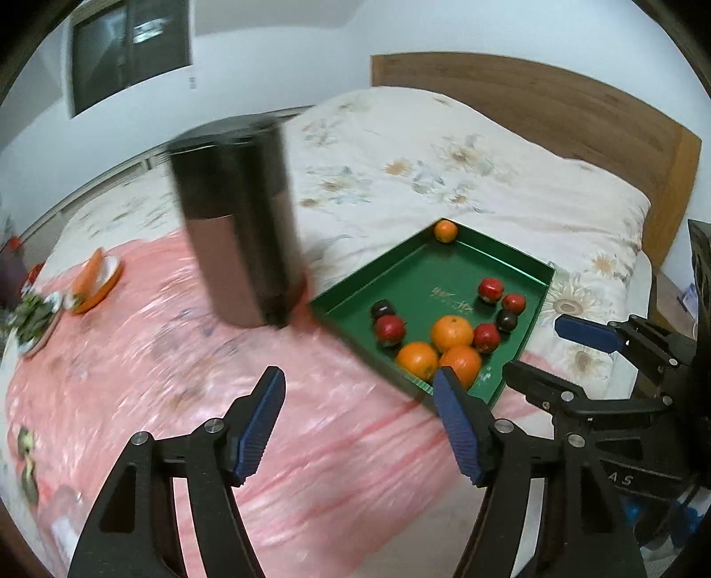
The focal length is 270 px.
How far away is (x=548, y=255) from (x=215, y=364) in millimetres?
550

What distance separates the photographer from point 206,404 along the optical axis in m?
0.234

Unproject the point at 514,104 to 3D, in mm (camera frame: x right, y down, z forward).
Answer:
(662, -823, 783)

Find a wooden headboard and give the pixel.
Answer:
[578,120]

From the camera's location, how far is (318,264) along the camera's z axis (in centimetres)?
40.5

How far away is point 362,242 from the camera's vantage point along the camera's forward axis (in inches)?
17.18

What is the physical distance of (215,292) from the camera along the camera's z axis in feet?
0.993

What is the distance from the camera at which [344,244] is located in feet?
1.421

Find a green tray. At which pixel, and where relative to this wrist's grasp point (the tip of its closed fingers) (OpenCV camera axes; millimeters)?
(369,276), offset (17, -67, 239)

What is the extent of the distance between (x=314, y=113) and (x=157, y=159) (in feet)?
4.082

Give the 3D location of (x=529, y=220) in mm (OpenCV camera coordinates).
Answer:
(375, -174, 492)

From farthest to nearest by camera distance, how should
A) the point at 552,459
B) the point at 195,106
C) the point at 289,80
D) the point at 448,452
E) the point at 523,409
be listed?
1. the point at 289,80
2. the point at 195,106
3. the point at 523,409
4. the point at 448,452
5. the point at 552,459

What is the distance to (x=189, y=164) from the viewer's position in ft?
0.617

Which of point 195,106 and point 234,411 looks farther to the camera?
point 195,106

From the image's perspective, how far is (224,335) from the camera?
1.024ft

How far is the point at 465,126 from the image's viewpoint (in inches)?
27.28

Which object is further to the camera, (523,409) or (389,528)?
(523,409)

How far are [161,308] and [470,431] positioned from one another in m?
0.418

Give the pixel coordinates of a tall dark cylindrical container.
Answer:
(239, 231)

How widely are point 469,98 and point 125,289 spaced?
1.445 metres

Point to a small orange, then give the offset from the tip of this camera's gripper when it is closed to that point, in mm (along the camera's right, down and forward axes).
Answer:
[445, 231], offset (149, -150, 305)

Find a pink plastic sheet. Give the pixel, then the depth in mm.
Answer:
(177, 356), 276 mm
